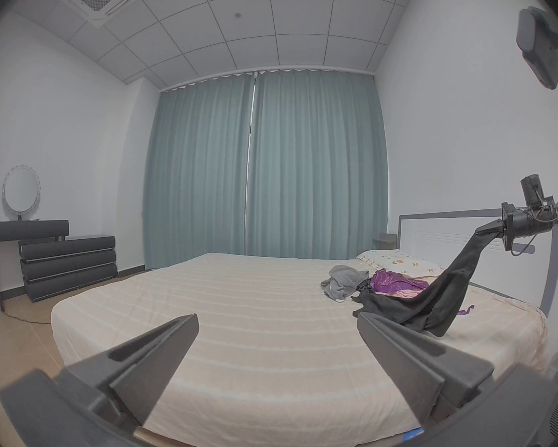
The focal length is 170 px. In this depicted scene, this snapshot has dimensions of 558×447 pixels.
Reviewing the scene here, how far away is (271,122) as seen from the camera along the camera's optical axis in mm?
1980

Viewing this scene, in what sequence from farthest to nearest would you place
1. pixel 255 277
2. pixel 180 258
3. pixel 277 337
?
pixel 180 258 > pixel 255 277 > pixel 277 337

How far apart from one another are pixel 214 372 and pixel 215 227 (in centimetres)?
186.7

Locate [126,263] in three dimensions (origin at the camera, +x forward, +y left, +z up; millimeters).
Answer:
(1871, 2098, -530)

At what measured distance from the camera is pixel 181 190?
207.7 cm

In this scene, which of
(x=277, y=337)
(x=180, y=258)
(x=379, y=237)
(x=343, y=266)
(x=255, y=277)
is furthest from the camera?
(x=180, y=258)

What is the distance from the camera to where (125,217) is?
1.870 meters

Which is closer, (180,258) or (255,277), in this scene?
(255,277)

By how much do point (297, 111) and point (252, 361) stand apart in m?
2.385

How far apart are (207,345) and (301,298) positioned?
1.468ft

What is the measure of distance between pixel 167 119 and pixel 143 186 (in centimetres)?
107.8

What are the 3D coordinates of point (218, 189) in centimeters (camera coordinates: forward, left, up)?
(202.3, 72.8, 42.0)

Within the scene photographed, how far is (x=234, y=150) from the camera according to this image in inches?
79.24

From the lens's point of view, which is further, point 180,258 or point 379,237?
point 180,258

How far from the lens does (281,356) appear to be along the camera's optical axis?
362 millimetres

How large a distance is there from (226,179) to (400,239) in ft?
6.640

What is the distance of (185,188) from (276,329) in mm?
2143

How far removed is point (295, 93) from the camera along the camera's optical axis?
196.2cm

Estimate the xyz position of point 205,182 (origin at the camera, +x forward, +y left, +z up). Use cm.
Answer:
(204.1, 91.4, 52.1)

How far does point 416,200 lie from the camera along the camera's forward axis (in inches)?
52.42

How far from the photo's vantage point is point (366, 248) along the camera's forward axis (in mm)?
1898

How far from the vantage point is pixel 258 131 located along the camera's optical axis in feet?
6.536

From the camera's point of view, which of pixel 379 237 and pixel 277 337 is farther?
pixel 379 237
